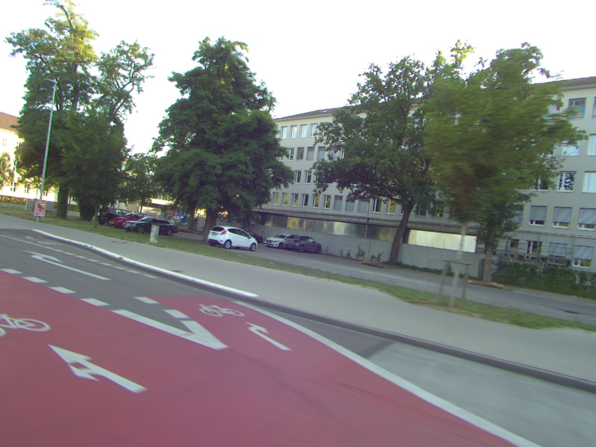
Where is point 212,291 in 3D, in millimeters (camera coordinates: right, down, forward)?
(-2144, 1612, 8975)

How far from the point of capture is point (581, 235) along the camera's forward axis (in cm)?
3408

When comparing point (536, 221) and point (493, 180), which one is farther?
point (536, 221)

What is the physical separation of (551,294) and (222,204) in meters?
23.2

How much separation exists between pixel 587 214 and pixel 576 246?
115 inches

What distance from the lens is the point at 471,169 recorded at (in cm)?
906

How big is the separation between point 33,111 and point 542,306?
3873cm

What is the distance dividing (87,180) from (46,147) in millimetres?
6848

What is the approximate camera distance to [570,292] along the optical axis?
26.5m

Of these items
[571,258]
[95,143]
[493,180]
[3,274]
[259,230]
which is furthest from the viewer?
[259,230]

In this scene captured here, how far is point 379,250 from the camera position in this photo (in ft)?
114

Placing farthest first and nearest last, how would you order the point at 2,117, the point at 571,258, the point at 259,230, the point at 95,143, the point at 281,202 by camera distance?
the point at 2,117
the point at 281,202
the point at 259,230
the point at 571,258
the point at 95,143

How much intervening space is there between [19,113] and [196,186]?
1867 cm

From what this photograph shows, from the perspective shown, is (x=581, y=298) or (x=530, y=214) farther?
(x=530, y=214)

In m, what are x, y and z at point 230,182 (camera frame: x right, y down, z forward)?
(-4.77, -2.78, 25.61)

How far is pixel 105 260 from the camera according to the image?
11.7 m

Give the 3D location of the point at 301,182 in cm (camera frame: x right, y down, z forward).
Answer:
(44, -556, 5253)

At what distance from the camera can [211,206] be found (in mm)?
24673

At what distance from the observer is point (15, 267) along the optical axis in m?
7.83

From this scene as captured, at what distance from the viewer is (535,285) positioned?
27.7 metres

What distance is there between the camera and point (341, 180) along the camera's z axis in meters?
37.7

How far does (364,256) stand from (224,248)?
15772 mm
